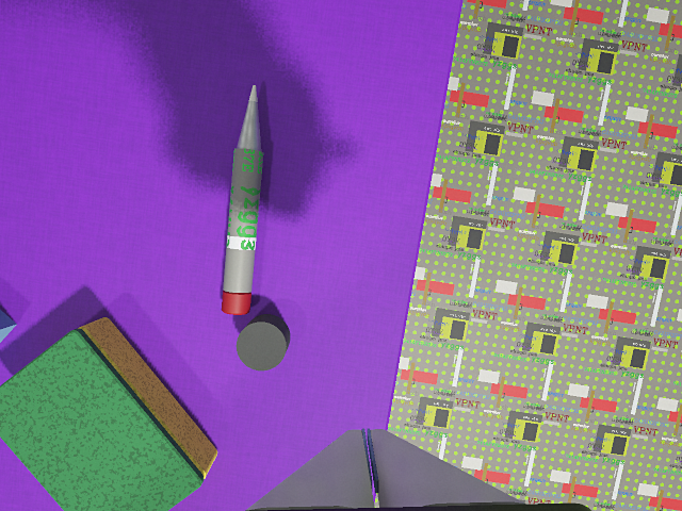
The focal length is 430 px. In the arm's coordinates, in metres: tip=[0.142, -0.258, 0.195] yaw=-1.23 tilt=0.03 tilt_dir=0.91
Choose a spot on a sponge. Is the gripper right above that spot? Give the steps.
Sponge: pixel (102, 426)
Spot straight below the gripper: (353, 336)
Gap right in the picture ≈ -0.139 m
Gap up in the picture ≈ -0.039 m
Picture right, in the arm's axes = (cos(yaw), sin(yaw)) = (cos(-1.23), sin(-1.23)) = (0.334, -0.942)
Picture up, in the arm's axes = (-sin(yaw), cos(yaw)) = (0.942, 0.334)
Move = gap right · picture right + gap up · picture up = -0.139 · (0.334, -0.942) + (-0.039) · (0.942, 0.334) = (-0.083, 0.118) m
New position = tip + move = (0.142, -0.258) + (-0.083, 0.118) = (0.059, -0.140) m
Length of the move = √((-0.083)² + 0.118²) = 0.144 m
Lined up (within 0.02 m)? 0.144 ≥ 0.02, so no
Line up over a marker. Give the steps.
Marker: pixel (243, 214)
Spot straight below the gripper: (353, 336)
Gap right in the picture ≈ -0.062 m
Gap up in the picture ≈ 0.076 m
Picture right, in the arm's axes = (cos(yaw), sin(yaw)) = (cos(-1.23), sin(-1.23)) = (0.334, -0.942)
Picture up, in the arm's axes = (-sin(yaw), cos(yaw)) = (0.942, 0.334)
Move = gap right · picture right + gap up · picture up = -0.062 · (0.334, -0.942) + 0.076 · (0.942, 0.334) = (0.051, 0.084) m
New position = tip + move = (0.142, -0.258) + (0.051, 0.084) = (0.193, -0.174) m
Length of the move = √(0.051² + 0.084²) = 0.098 m
Already lined up (within 0.02 m)? 0.098 ≥ 0.02, so no
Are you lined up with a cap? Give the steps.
Cap: pixel (263, 342)
Spot straight below the gripper: (353, 336)
Gap right in the picture ≈ -0.052 m
Gap up in the picture ≈ 0.004 m
Picture right, in the arm's axes = (cos(yaw), sin(yaw)) = (cos(-1.23), sin(-1.23)) = (0.334, -0.942)
Picture up, in the arm's axes = (-sin(yaw), cos(yaw)) = (0.942, 0.334)
Move = gap right · picture right + gap up · picture up = -0.052 · (0.334, -0.942) + 0.004 · (0.942, 0.334) = (-0.014, 0.050) m
New position = tip + move = (0.142, -0.258) + (-0.014, 0.050) = (0.128, -0.208) m
Length of the move = √((-0.014)² + 0.050²) = 0.052 m
Lined up (within 0.02 m)? 0.052 ≥ 0.02, so no
